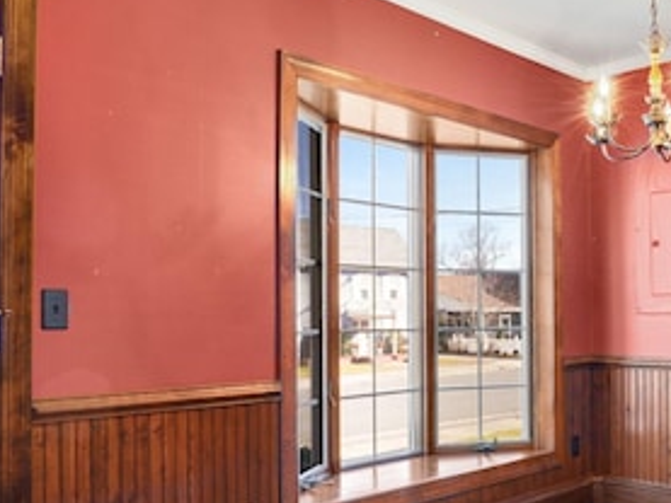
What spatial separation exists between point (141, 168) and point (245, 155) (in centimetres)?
45

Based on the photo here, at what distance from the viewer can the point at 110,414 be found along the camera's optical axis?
2.65m

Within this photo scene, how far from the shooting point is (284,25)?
10.7 ft

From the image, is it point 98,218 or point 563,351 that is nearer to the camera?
point 98,218

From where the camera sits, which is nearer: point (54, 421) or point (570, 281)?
point (54, 421)

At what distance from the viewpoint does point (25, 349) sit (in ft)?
8.22

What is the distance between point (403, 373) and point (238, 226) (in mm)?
1597

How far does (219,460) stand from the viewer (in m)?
2.89

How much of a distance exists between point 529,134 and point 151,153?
2.39m

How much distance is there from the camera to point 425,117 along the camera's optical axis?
3.87m

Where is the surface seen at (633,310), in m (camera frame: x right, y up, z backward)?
(1.91, -0.38, -4.45)

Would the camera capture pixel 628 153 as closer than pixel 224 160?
No

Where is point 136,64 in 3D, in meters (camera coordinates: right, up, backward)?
(-0.69, 0.66, -2.85)

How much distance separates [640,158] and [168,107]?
2.96 meters

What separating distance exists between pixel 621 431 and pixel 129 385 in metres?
3.16

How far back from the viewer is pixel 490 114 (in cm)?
413

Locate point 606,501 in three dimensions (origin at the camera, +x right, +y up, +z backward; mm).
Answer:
(1742, -1609, -4380)

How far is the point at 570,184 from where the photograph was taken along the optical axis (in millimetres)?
4595

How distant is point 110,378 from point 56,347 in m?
0.21

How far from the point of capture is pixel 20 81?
8.50 feet

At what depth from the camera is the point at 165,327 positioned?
282 centimetres

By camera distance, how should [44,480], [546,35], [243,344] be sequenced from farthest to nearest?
1. [546,35]
2. [243,344]
3. [44,480]

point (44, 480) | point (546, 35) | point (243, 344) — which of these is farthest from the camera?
point (546, 35)
